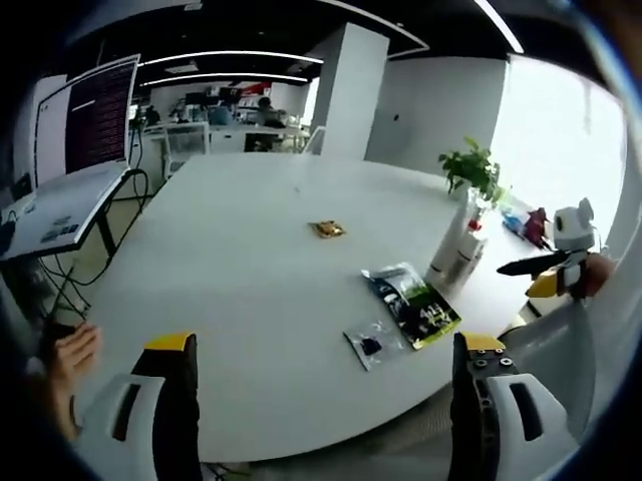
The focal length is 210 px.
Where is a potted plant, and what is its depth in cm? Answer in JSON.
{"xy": [471, 167], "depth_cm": 82.9}
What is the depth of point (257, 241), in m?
0.382
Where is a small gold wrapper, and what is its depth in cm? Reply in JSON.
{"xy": [326, 229], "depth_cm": 45.3}
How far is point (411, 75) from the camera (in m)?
2.532
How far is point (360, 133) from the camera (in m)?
2.838
